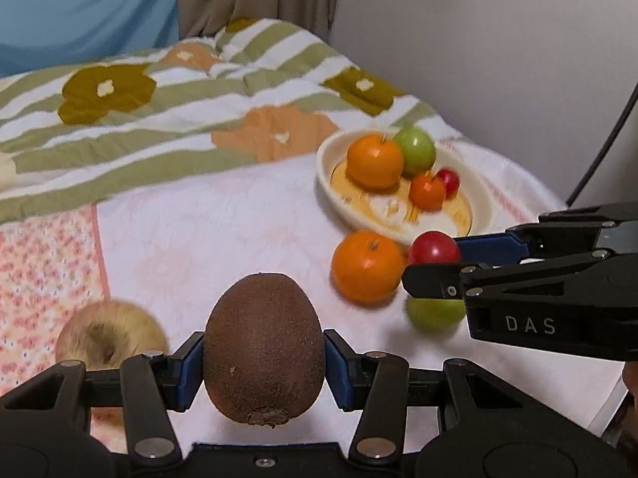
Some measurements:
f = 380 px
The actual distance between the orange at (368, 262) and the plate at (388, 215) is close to 10.9 cm.
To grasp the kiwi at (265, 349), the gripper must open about 4.4 cm.
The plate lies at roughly 36.2 cm from the camera.
